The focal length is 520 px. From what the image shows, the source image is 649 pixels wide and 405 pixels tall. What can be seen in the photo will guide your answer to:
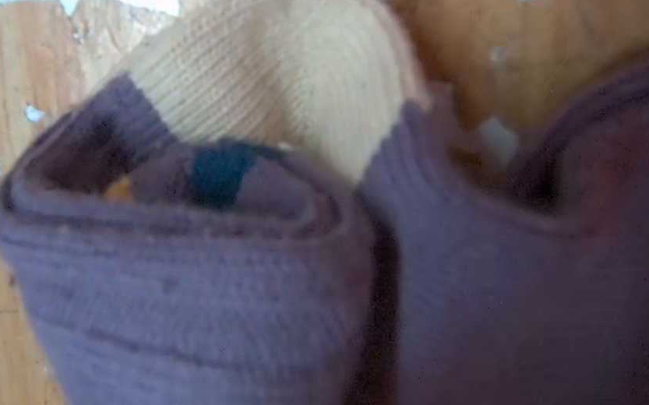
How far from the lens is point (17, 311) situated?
114mm

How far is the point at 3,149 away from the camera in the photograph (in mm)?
97

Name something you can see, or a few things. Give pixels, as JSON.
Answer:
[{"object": "purple sock", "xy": [201, 332]}]

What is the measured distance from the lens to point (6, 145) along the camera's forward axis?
0.319ft

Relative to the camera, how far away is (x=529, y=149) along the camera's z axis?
0.289ft

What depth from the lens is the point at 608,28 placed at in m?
0.081

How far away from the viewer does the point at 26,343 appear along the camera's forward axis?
0.117 metres
